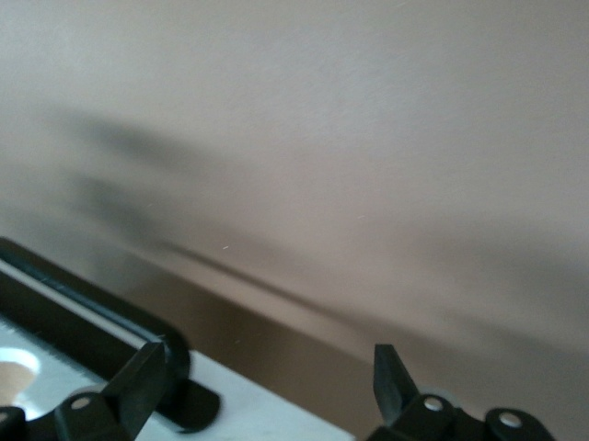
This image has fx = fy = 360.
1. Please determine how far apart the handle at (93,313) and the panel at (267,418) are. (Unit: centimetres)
Approximately 11.1 centimeters
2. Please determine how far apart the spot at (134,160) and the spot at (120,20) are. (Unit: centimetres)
Approximately 13.1 centimeters
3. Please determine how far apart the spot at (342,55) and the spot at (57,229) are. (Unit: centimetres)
Approximately 37.2 centimeters
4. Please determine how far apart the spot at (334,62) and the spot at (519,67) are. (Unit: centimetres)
Approximately 12.2 centimeters
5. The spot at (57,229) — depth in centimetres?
Approximately 41.2 centimeters
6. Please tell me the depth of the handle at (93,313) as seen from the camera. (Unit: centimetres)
Approximately 19.6 centimeters
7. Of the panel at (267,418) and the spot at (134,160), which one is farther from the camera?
The spot at (134,160)
